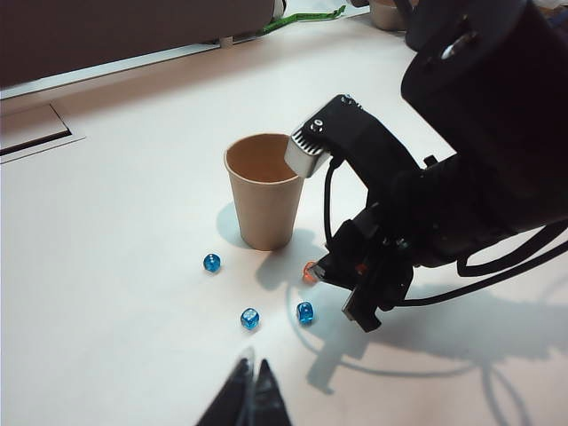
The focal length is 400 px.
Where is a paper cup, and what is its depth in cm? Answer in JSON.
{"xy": [267, 188], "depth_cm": 32.1}
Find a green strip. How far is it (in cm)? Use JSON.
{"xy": [298, 17], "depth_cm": 84.6}
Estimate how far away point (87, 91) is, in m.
0.586
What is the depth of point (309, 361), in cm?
31.0
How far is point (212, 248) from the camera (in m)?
0.387
